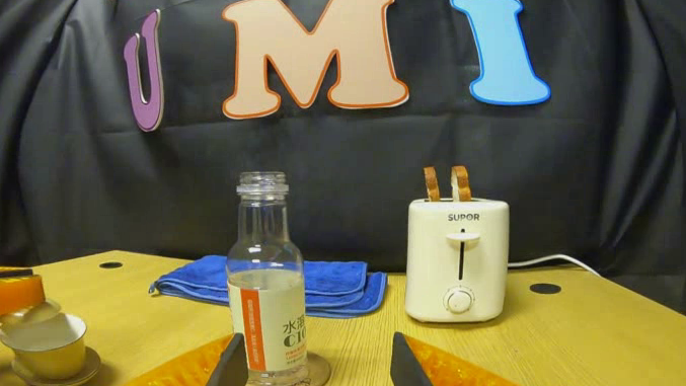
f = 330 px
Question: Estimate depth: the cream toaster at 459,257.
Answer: approx. 33.4 centimeters

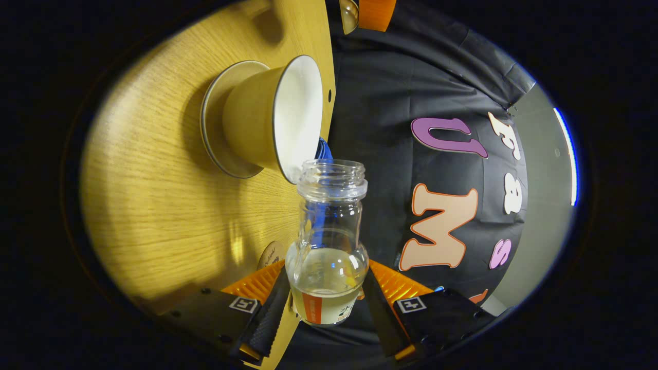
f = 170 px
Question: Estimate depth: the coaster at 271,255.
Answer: approx. 21.0 centimeters

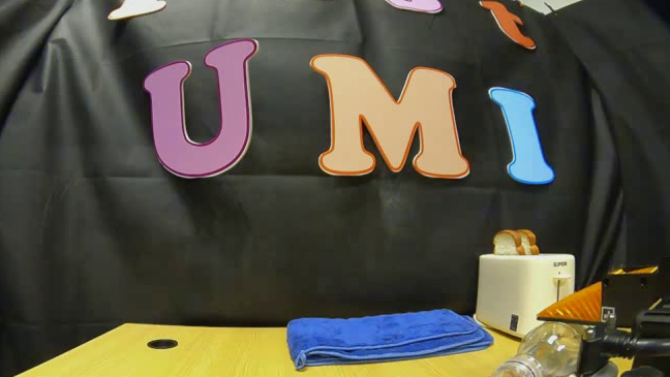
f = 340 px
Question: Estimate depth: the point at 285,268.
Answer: approx. 62.3 centimeters

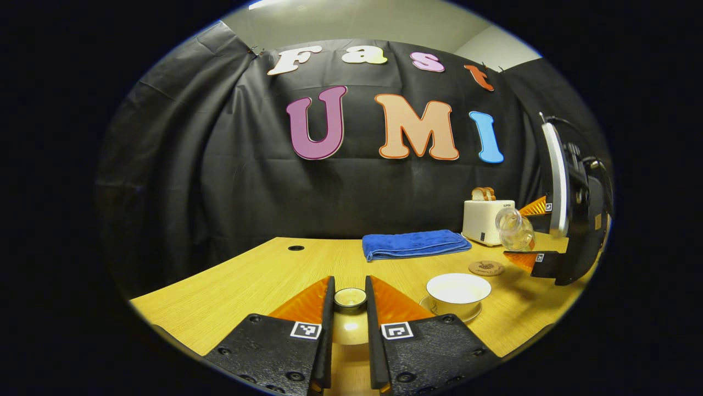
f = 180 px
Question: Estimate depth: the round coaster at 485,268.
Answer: approx. 27.3 centimeters

